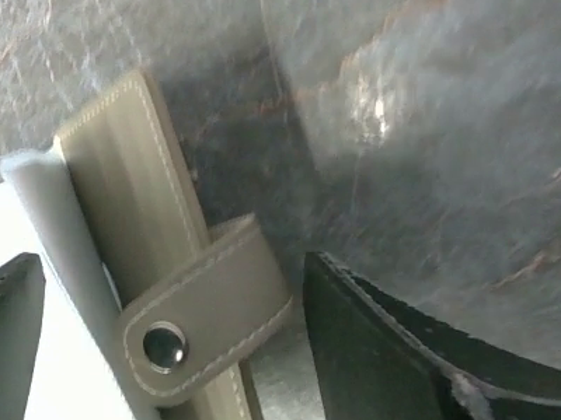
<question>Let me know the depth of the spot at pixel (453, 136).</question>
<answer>14 cm.</answer>
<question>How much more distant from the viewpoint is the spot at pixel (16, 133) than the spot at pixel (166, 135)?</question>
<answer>8 cm.</answer>
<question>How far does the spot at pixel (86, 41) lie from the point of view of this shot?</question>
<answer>18 cm.</answer>
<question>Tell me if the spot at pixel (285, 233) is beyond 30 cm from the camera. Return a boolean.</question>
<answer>False</answer>
